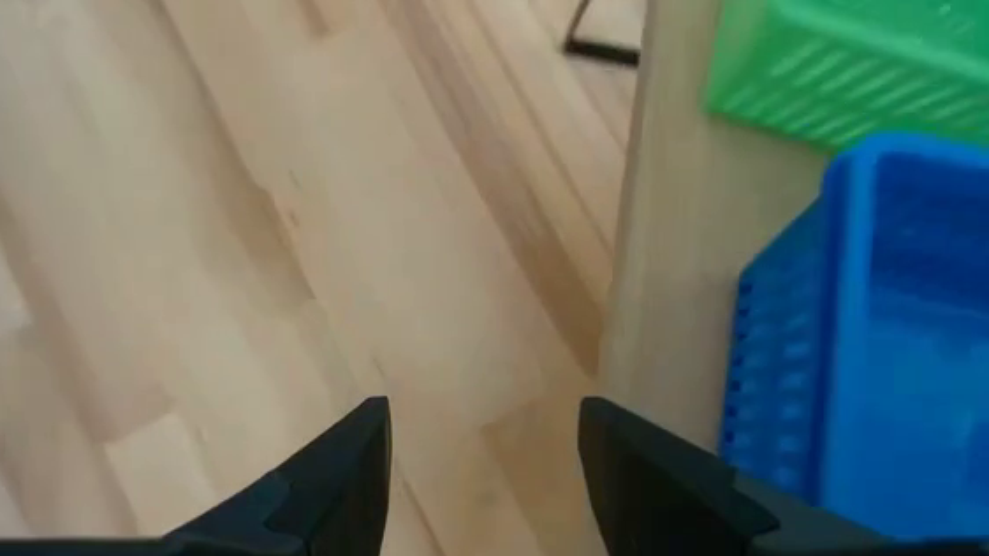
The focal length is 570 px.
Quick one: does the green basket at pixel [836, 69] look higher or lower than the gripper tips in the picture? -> higher
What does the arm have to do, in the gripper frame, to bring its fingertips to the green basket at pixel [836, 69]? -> right: 8.5cm, up: 6.5cm, forward: 5.3cm
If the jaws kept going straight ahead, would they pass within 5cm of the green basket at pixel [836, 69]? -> no
